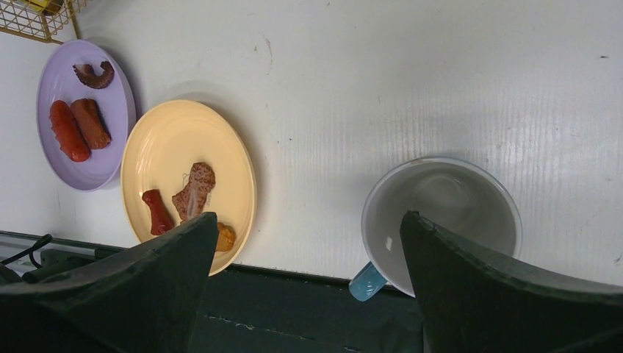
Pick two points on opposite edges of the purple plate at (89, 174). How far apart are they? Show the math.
Actual size ≈ 19.8 cm
Edges: (86, 41), (86, 190)
Size in the image = 190 - 41 = 149 px
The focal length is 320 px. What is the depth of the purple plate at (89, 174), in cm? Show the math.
Distance = focal length * actual size / size in the image = 320 * 19.8 / 149 = 42.5 cm
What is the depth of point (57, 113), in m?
0.435
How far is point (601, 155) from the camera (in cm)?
22.2
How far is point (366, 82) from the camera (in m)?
0.285
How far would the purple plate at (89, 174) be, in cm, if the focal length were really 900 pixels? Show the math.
Distance = focal length * actual size / size in the image = 900 * 19.8 / 149 = 119.6 cm
